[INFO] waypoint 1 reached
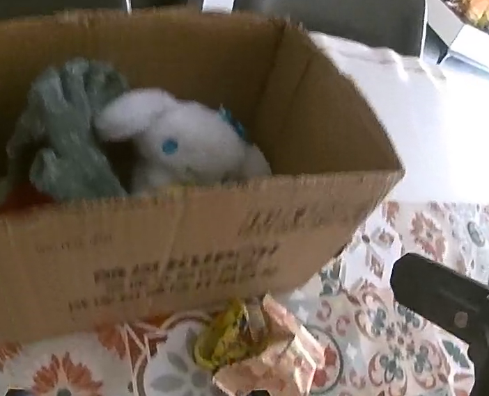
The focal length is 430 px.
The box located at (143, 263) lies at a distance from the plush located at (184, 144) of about 10.3 centimetres.
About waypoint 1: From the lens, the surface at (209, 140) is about 28.9 centimetres away.
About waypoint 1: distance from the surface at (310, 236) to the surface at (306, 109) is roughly 10.2 centimetres
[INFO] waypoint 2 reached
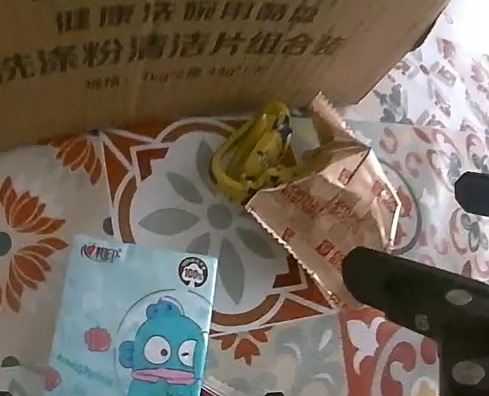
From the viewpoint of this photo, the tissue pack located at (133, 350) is 12.5 centimetres away.
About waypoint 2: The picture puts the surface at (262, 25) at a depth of 14.7 centimetres.
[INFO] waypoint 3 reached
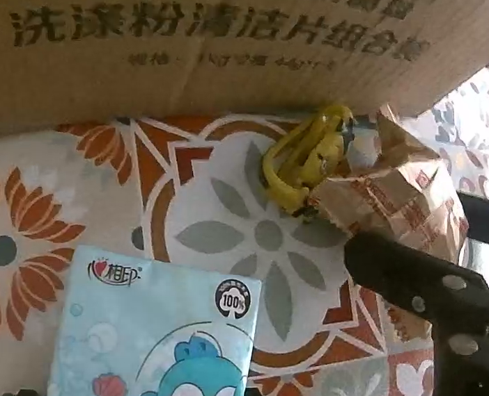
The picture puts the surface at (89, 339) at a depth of 9.4 centimetres.
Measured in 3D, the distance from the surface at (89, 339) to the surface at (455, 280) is 10.0 centimetres.
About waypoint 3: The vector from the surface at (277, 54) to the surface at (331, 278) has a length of 8.3 centimetres.
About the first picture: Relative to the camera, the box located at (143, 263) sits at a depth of 20.3 centimetres.
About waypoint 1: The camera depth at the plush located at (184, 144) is 28.0 centimetres.
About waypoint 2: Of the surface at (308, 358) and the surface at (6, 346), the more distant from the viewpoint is the surface at (308, 358).
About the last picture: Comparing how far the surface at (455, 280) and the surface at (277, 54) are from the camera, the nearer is the surface at (455, 280).
